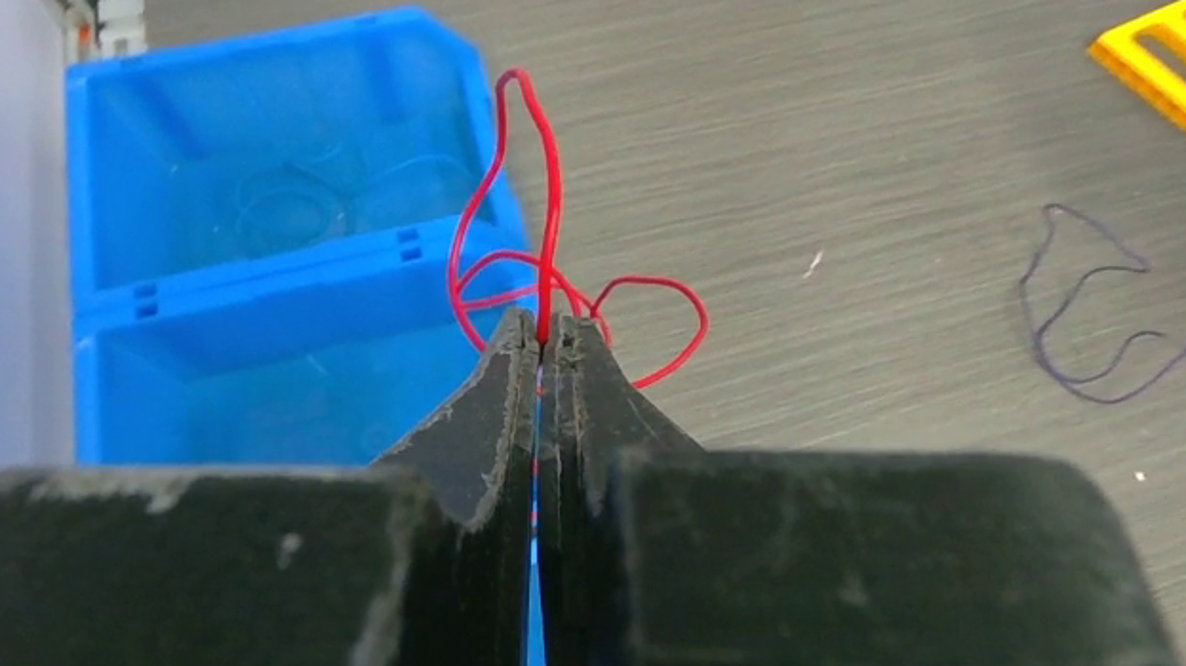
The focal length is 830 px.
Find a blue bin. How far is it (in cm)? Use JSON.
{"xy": [273, 145], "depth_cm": 56.6}
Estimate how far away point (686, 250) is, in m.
0.56
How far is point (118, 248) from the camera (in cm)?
45.9
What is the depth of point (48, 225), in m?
0.56
